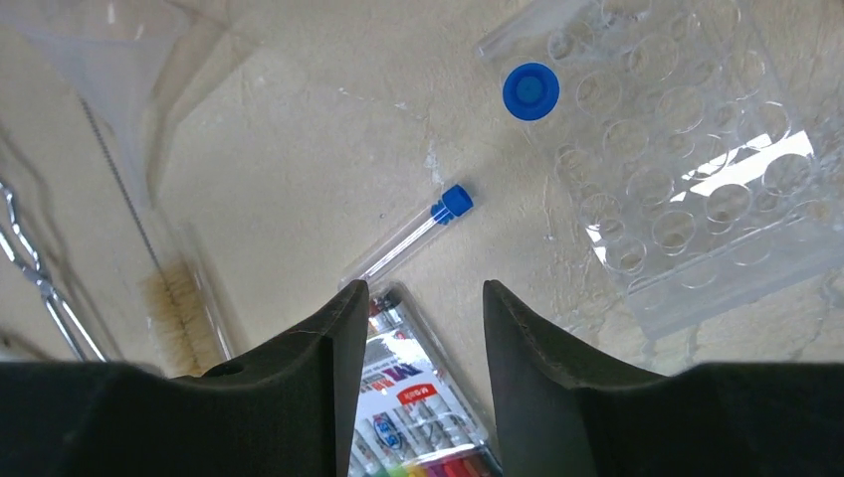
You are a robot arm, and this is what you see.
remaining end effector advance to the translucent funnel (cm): 12.3
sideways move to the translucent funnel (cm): 15.4 to the left
